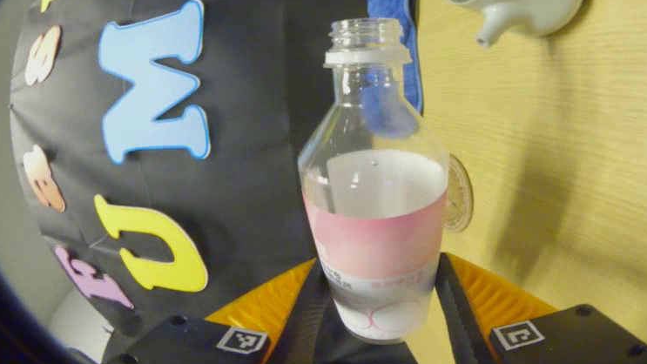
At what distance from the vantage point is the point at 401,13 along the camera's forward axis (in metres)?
0.309

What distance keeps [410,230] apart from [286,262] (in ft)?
2.190

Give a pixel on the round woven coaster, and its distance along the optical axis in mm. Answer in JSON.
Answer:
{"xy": [460, 193], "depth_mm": 283}

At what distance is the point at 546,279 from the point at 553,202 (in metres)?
0.078

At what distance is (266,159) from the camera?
2.004ft

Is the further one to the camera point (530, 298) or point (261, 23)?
point (261, 23)

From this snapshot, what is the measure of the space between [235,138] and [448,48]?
0.476m

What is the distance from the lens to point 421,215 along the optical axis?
9.8 cm

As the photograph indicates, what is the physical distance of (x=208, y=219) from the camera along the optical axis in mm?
655

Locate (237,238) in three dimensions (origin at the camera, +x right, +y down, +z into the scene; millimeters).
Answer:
(-222, 165, 678)

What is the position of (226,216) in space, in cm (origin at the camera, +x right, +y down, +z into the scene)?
(-23.9, 10.0, 65.5)

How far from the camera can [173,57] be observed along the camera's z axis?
506 millimetres

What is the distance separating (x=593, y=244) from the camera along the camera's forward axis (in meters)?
0.115

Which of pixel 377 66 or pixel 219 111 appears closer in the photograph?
pixel 377 66

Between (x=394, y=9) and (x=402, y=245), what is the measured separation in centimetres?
38.3

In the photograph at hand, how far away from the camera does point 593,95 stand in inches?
3.88

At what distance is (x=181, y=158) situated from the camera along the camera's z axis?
23.42 inches

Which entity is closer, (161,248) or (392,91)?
(392,91)

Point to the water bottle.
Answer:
(376,189)
